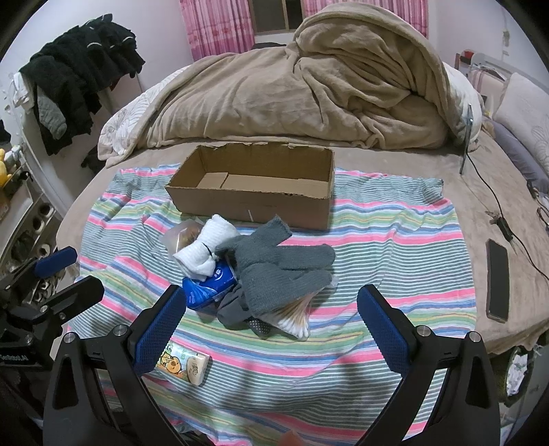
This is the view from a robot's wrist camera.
- Out of the cotton swab pack at (295, 316) and the rolled white cloth at (206, 247), which is closer in?
= cotton swab pack
- Out of the small cartoon tissue pack at (184, 364) and the spot at (101, 251), which is closer in?
= small cartoon tissue pack at (184, 364)
- Out of the spot at (272, 169) and the blue tissue pack at (209, 285), which is closer in?
= blue tissue pack at (209, 285)
- Out of the spot at (380, 196) and the striped cloth at (395, 261), which is closer in?
= striped cloth at (395, 261)
- Out of the spot at (238, 342) and the spot at (117, 145), which is closer in?
= spot at (238, 342)
- Out of the spot at (254, 286) and the spot at (201, 168), which is closer in?
= spot at (254, 286)
